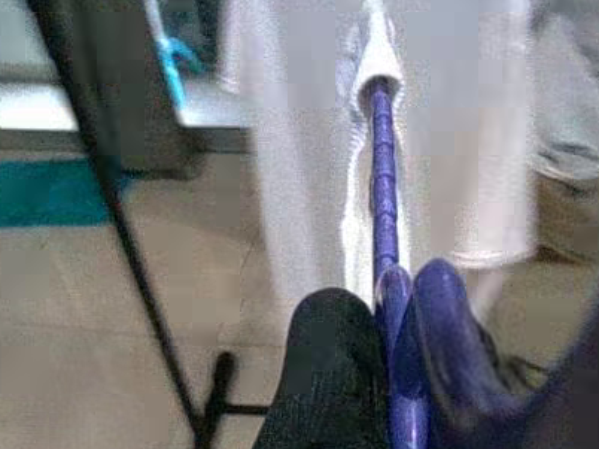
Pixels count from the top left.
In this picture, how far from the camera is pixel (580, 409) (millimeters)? Maybe 62 millimeters.
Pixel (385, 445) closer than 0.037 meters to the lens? no
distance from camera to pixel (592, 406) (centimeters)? Depth: 6.1 centimeters.
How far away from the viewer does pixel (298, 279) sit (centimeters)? That's 82.7 centimeters.
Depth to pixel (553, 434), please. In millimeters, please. Somewhere near 64 millimeters.
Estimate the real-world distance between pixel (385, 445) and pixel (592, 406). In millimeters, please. Around 24 millimeters, point to point.
